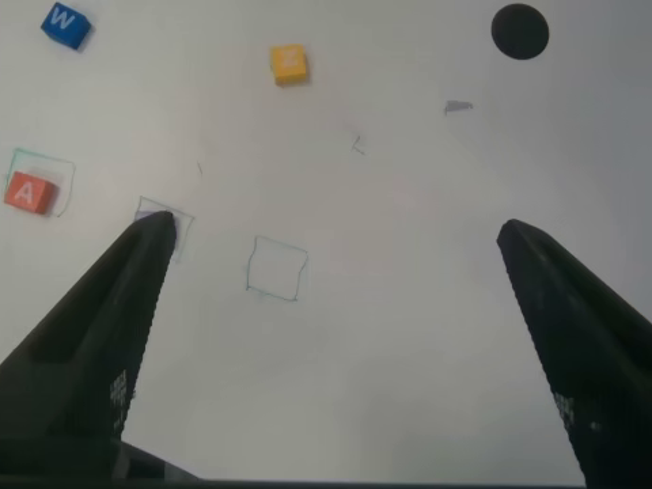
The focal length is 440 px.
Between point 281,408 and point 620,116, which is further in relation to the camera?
point 620,116

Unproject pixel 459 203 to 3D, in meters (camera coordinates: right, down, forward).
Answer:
(0.126, -0.039, 0.424)

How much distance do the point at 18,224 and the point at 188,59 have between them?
0.712 ft

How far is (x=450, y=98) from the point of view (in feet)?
1.42

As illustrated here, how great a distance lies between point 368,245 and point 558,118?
0.23m

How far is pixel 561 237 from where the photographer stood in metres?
0.43

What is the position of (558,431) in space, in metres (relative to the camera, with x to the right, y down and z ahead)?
(0.213, 0.171, 0.411)

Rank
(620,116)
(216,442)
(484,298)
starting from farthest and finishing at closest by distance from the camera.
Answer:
1. (620,116)
2. (484,298)
3. (216,442)

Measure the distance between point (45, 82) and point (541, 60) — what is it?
0.48m

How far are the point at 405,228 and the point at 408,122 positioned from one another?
10.2 centimetres

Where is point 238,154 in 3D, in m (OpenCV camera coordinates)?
(-0.082, -0.084, 0.407)

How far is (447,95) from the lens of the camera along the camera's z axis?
0.43m

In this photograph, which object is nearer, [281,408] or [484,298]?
[281,408]

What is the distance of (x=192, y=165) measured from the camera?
401 mm

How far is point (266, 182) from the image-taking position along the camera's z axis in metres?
0.41

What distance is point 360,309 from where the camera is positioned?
0.40 metres

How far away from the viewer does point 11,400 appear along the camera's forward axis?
7.1 centimetres

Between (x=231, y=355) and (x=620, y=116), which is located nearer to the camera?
(x=231, y=355)

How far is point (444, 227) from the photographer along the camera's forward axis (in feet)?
1.38

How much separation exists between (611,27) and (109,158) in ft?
1.68

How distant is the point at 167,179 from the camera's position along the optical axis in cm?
39.8

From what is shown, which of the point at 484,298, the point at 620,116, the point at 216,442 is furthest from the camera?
the point at 620,116

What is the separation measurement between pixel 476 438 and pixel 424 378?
0.232 ft
